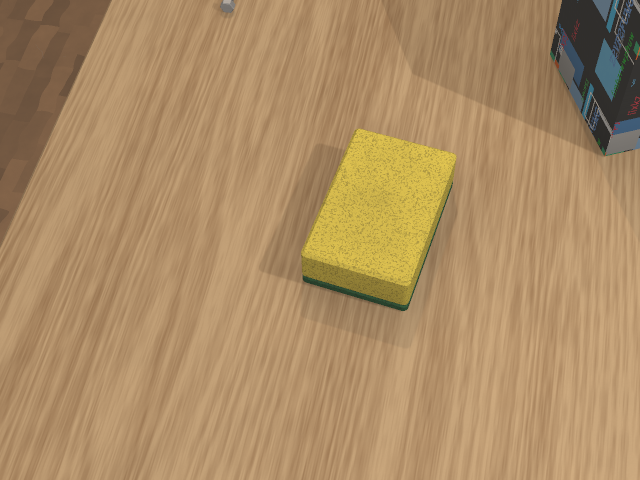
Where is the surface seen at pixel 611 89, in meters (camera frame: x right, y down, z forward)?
(0.182, -0.094, 0.661)

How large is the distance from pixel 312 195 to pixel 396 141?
65 mm

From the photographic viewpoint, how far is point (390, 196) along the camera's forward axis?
642mm

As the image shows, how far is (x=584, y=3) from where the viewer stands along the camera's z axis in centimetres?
67.2

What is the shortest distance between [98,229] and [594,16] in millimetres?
339

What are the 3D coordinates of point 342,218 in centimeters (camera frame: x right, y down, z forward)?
(1.3, -1.3, 63.3)

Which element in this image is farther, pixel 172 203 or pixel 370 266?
pixel 172 203

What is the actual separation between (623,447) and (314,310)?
0.629 feet

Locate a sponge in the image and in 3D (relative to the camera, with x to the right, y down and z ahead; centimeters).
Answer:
(378, 219), at (3.5, -1.2, 63.2)

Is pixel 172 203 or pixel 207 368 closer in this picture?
pixel 207 368

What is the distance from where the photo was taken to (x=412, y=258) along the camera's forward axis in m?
0.616

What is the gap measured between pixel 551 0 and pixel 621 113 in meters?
0.154

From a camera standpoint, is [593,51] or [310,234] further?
[593,51]

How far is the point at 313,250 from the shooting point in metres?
0.621

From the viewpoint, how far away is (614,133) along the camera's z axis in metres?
0.676

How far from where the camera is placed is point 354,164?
2.152ft

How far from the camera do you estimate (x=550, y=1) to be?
0.778 m

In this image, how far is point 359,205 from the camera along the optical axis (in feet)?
2.094
